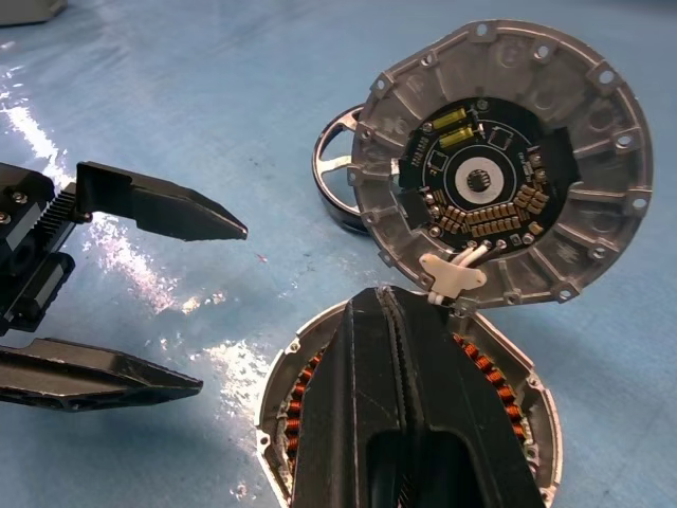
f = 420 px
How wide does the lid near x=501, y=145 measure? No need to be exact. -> A gripper closing on the lid near x=501, y=145 needs an opening of about 10 cm.
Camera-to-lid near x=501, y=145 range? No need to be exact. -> The lid near x=501, y=145 is at a depth of 13 cm.
